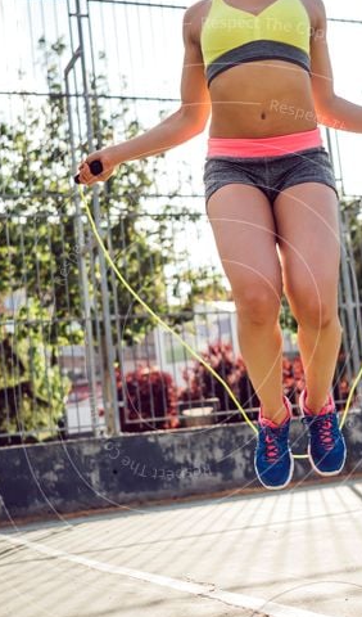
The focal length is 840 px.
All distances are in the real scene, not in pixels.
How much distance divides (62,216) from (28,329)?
113 centimetres

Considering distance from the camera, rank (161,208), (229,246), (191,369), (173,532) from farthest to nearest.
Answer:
(191,369), (161,208), (173,532), (229,246)

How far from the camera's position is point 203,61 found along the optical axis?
3400 mm

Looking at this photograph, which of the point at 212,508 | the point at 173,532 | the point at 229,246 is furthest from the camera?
the point at 212,508

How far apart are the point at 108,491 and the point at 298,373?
12.4ft

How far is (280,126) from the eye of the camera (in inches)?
126

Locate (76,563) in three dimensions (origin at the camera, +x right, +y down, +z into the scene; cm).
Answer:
(-55, 132, 430)

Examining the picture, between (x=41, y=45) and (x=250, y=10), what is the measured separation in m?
5.94

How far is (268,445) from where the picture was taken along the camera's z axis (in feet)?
11.0

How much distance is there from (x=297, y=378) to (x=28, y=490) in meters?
5.14

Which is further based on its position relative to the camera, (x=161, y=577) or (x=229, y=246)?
(x=161, y=577)

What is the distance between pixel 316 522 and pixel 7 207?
445 centimetres

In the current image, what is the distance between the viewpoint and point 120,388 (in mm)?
8973

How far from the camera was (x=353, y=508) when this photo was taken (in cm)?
556

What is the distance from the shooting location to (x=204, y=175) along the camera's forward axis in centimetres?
329

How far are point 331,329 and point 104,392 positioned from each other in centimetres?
479

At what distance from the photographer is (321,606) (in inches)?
108

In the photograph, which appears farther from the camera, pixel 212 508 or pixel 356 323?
pixel 356 323

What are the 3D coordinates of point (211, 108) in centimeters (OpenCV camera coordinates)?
(12, -76, 331)

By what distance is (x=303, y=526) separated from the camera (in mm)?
4916

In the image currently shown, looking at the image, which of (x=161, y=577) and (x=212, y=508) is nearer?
(x=161, y=577)

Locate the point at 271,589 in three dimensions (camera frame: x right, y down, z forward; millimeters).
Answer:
(345, 1070, 3132)

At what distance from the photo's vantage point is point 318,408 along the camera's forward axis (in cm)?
347
